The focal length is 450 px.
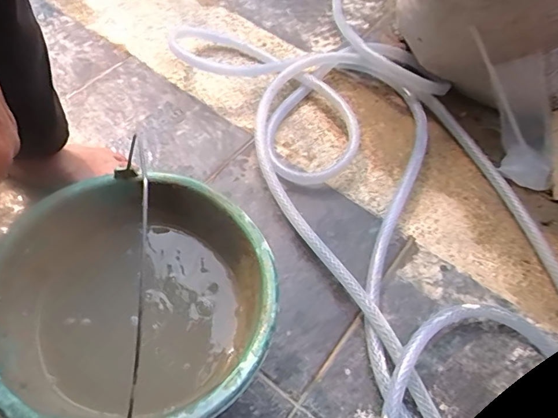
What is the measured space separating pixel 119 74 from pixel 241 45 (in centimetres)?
23.8

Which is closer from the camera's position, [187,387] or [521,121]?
[187,387]

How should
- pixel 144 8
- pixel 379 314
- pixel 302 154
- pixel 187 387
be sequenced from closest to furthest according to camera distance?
1. pixel 187 387
2. pixel 379 314
3. pixel 302 154
4. pixel 144 8

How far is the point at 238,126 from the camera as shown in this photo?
29.85 inches

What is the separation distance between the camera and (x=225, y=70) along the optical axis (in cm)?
74.9

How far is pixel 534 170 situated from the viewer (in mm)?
748

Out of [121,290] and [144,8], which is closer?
[121,290]

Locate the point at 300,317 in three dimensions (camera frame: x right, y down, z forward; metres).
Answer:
(0.028, 0.143, 0.588)

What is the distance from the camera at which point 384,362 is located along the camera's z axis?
558 millimetres

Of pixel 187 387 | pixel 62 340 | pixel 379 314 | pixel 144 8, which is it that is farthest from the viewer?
pixel 144 8

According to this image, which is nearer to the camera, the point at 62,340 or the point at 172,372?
the point at 62,340

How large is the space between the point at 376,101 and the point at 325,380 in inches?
20.46

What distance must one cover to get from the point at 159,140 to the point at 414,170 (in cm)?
41.6

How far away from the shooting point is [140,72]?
82.1 centimetres

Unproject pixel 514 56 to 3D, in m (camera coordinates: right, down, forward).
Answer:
(0.364, -0.236, 0.708)

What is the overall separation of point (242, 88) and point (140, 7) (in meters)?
0.33

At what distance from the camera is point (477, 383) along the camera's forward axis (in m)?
0.57

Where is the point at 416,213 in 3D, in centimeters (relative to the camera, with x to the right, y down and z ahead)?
(21.4, 0.7, 70.6)

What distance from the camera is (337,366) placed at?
56.4 cm

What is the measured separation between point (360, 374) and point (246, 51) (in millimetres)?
614

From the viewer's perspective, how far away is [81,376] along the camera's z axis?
441mm

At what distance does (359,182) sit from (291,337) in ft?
0.92

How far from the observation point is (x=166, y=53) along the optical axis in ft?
2.72
